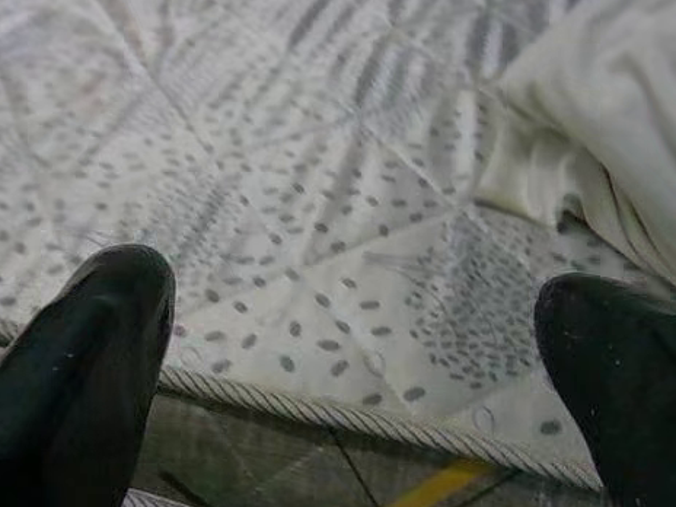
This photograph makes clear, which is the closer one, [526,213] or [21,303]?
[21,303]

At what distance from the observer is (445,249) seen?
0.303m

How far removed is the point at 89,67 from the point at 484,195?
0.305 meters

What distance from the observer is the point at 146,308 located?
8.5 cm

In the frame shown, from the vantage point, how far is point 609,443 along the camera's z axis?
3.22 inches

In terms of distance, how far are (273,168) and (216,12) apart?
0.230m

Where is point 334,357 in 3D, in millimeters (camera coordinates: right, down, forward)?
(-2, 45, 255)

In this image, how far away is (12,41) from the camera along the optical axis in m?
0.465

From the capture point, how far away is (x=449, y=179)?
34.4cm

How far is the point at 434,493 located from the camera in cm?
23.3

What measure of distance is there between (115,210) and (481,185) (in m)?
0.203

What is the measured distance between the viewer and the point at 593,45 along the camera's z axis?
27.6 centimetres

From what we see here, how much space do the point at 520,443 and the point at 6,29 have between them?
1.636 feet

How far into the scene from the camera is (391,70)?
433mm

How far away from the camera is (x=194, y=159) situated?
1.159 feet

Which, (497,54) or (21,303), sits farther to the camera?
(497,54)

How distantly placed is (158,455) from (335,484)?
79 millimetres

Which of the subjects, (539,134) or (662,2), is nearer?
(662,2)

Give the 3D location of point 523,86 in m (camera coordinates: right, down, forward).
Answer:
(0.095, -0.086, 0.306)

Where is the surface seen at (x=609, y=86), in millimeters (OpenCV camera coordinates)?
(121, -74, 265)

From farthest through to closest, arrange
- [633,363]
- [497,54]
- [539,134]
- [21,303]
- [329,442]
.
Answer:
[497,54] > [539,134] > [21,303] > [329,442] > [633,363]

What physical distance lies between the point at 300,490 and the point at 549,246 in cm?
17.2

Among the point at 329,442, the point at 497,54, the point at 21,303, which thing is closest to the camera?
the point at 329,442
